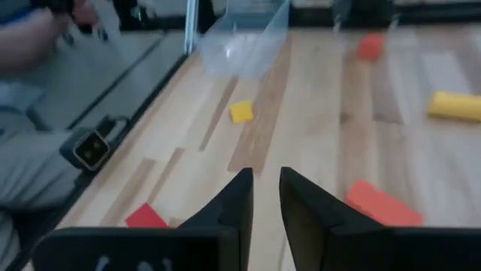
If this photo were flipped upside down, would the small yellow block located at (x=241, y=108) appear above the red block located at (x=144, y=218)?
No
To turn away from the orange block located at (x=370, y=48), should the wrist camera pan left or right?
Left
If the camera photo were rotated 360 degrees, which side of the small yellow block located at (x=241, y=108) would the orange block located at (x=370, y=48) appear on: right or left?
Right
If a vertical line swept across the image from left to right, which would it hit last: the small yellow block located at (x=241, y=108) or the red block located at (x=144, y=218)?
The small yellow block
